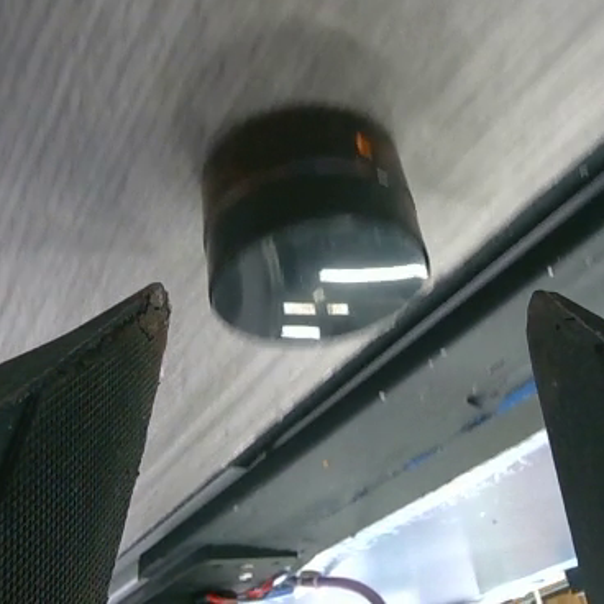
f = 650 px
Q: For alignment with the round black disc, what lateral step should the arm take (cm)? Leave out the unit. Count right as positive.
A: -0.6
Q: Depth estimate for the round black disc, please. Answer in cm. Leave out the unit.
A: 11.5
